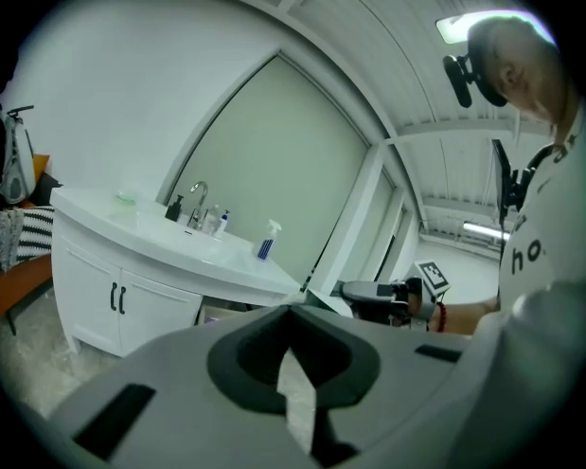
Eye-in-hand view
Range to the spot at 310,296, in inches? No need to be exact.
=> 41 in
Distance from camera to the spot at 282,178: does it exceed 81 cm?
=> yep
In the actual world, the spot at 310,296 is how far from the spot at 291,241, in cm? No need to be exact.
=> 55 cm
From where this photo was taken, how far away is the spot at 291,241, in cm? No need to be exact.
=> 139 cm
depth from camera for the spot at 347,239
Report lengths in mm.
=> 1539 mm
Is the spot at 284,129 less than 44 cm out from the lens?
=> nope
